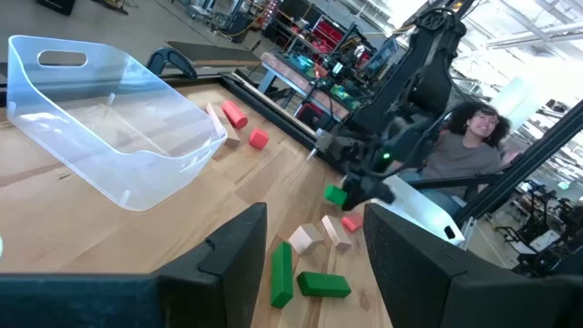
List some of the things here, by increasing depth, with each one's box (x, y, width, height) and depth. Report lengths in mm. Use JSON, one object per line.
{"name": "clear plastic bin", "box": [7, 36, 220, 174], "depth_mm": 395}
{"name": "wooden block", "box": [289, 224, 34, 31], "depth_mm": 403}
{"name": "wooden block", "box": [322, 216, 30, 35], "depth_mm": 478}
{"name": "wooden block", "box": [206, 103, 34, 45], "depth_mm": 586}
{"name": "red cube block", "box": [249, 128, 20, 22], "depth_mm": 601}
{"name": "wooden block", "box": [221, 100, 27, 28], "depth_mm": 615}

